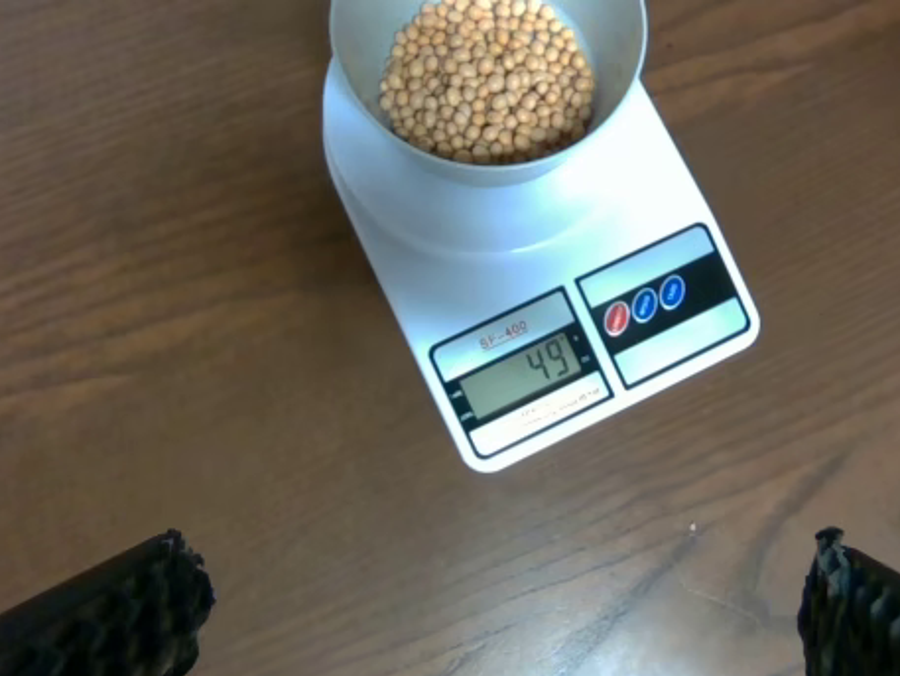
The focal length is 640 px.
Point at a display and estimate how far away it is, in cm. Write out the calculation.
Position in the image: (540, 365)
Endpoints: (469, 399), (572, 352)
Size in pixels = sqrt((572 - 469)**2 + (399 - 352)**2) = 113 px
Real size ~ 5.1 cm
Distance from the camera = focal length * real size / size in pixels = 640 * 5.1 / 113 = 28.9 cm
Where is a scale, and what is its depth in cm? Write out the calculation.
Position in the image: (564, 284)
Endpoints: (381, 282), (675, 144)
Size in pixels = sqrt((675 - 381)**2 + (282 - 144)**2) = 325 px
Real size ~ 15.1 cm
Distance from the camera = focal length * real size / size in pixels = 640 * 15.1 / 325 = 29.7 cm
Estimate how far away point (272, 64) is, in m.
0.32
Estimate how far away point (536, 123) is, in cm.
26.7
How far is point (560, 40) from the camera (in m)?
0.28
